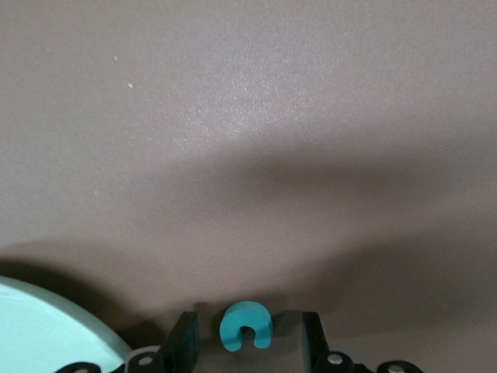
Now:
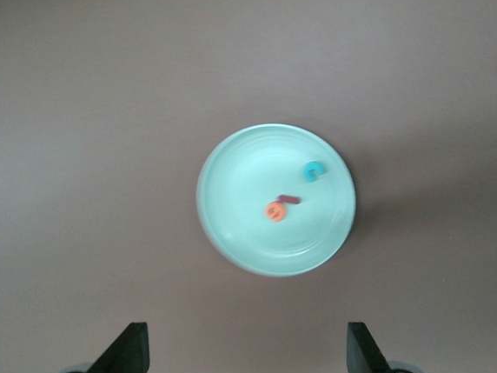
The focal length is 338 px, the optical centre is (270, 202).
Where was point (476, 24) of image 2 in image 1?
[467, 13]
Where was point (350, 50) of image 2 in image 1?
[150, 76]
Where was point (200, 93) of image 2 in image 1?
out of view
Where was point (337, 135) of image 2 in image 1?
[142, 283]
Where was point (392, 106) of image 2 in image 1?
[268, 217]
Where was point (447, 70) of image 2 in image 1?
[399, 131]
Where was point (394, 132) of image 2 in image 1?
[280, 280]
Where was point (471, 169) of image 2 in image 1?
[469, 367]
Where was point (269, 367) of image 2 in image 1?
out of view
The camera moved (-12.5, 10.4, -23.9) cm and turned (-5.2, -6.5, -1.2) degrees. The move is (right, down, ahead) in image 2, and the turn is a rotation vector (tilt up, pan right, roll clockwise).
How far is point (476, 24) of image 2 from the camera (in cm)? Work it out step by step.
Same point in image 1: (467, 13)
Lens distortion: small
With the camera's turn undone = (467, 13) rotated by (5.2, 6.5, 1.2) degrees = (542, -42)
Disparity in x = 542 − 476 = 66 px
Pixels from centre = 542 − 270 = 272 px
Depth = (focal length × move right − pixels from centre × move ahead) / disparity = (338 × (-12.5) − 272 × (-23.9)) / 66 = (-4225 − (-6500.8)) / 66 = 2275.8 / 66 = 34.5 cm
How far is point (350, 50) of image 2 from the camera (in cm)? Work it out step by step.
Same point in image 1: (150, 76)
Lens distortion: small
With the camera's turn undone = (150, 76) rotated by (5.2, 6.5, 1.2) degrees = (191, 42)
Disparity in x = 191 − 350 = -159 px
Pixels from centre = 191 − 270 = -79 px
Depth = (focal length × move right − pixels from centre × move ahead) / disparity = (338 × (-12.5) − (-79) × (-23.9)) / (-159) = (-4225 − 1888.1) / (-159) = -6113.1 / (-159) = 38.4 cm
